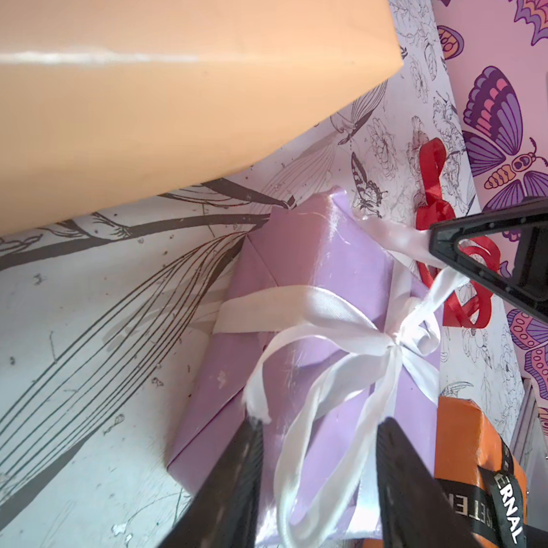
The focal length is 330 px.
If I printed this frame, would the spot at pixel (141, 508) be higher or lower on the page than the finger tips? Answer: In the frame, the spot at pixel (141, 508) appears lower than the finger tips.
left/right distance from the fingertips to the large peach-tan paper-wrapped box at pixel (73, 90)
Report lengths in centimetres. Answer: Around 4.4 cm to the left.
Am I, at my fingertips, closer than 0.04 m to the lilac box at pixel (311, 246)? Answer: no
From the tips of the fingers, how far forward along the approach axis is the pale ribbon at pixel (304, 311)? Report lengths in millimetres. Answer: Approximately 56 mm.
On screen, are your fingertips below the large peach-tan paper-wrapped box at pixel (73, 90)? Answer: Yes.
